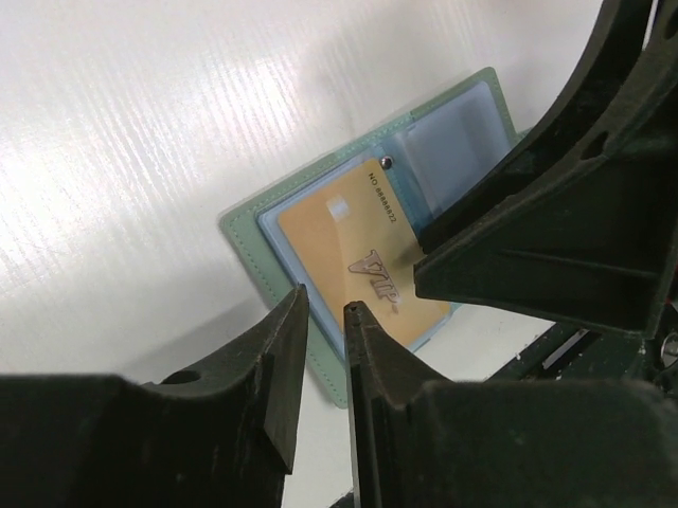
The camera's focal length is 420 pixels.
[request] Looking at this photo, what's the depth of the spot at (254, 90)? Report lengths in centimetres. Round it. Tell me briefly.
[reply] About 17 centimeters from the camera.
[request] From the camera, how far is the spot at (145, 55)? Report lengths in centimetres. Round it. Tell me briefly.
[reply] About 15 centimeters.
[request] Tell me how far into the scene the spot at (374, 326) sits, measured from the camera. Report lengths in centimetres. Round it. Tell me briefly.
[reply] Somewhere near 11 centimeters.
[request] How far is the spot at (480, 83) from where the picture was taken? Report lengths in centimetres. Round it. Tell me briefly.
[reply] Maybe 22 centimeters.
